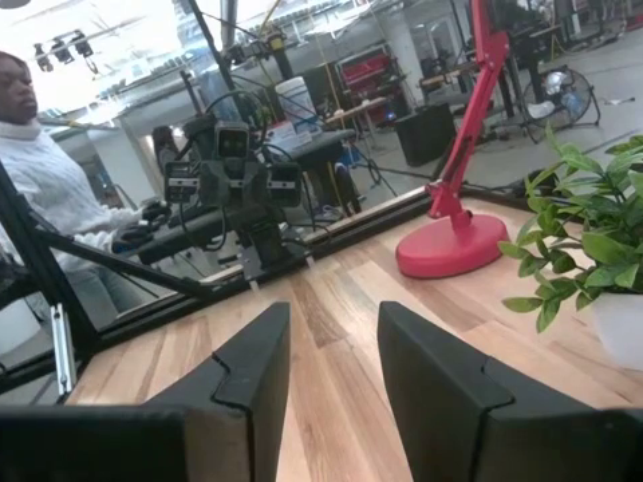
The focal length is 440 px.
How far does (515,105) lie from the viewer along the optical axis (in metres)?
4.70

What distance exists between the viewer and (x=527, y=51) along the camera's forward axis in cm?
458.7

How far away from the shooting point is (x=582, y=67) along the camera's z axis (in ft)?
15.55

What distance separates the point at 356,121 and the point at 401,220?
12.970 feet

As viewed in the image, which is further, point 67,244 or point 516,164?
point 516,164

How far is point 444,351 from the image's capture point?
7.9 centimetres

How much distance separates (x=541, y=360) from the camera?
0.36 meters

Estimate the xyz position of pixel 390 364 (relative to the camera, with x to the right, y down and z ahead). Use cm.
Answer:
(1.5, 2.7, 9.6)

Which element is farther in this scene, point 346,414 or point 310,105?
point 310,105

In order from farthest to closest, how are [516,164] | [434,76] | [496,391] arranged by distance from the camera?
1. [434,76]
2. [516,164]
3. [496,391]

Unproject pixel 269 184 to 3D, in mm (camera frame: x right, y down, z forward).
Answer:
(-74, -80, 610)

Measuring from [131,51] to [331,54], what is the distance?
1.93 m

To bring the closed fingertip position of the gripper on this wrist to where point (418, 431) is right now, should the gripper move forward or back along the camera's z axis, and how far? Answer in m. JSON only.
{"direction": "back", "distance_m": 0.027}

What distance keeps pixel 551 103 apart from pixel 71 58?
458.2 cm

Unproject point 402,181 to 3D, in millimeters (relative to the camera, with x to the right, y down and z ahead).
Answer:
(821, -611, 4531)

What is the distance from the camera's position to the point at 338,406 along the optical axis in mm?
395

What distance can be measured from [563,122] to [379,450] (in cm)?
471.5

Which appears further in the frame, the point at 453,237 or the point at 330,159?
the point at 330,159

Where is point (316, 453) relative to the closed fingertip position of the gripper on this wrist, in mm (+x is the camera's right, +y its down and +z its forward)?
(-8, 153, 241)

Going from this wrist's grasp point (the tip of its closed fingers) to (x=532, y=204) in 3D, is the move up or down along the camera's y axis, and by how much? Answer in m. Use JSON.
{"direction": "up", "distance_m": 0.047}

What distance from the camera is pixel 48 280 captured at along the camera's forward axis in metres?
0.69

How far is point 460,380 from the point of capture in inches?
2.66

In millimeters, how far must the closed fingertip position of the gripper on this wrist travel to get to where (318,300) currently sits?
516

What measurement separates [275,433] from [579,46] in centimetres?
587.0

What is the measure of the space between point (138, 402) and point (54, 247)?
331mm

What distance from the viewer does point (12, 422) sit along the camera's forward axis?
0.03m

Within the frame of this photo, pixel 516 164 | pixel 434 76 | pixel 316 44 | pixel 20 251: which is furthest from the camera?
pixel 434 76
